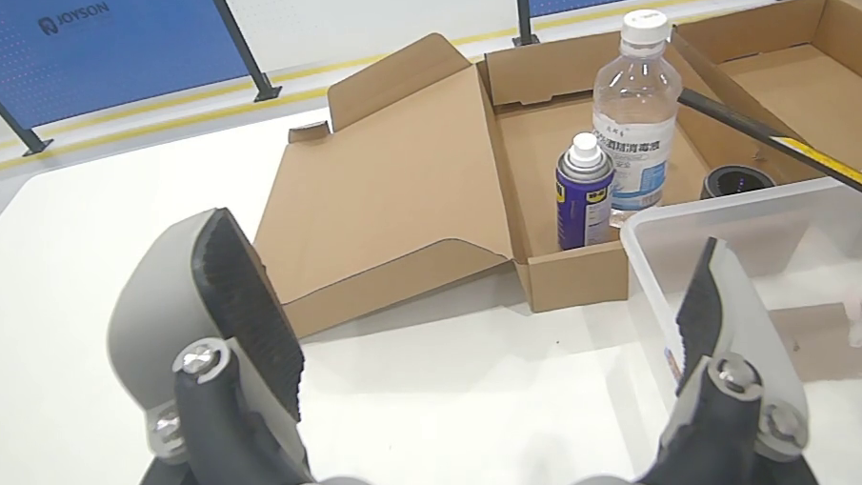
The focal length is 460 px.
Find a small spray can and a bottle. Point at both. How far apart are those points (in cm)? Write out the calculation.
Small spray can: pixel (584, 169), depth ~ 32.9 cm
Bottle: pixel (639, 85), depth ~ 31.7 cm
Gap across the image ~ 6.8 cm
Depth gap = 32.9 - 31.7 = 1.2 cm
Straight-line distance = sqrt(gap across the image**2 + depth gap**2) = sqrt(6.8**2 + 1.2**2) = 6.9 cm
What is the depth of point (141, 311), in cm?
9.1
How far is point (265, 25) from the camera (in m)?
2.333
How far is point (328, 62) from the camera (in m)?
2.511
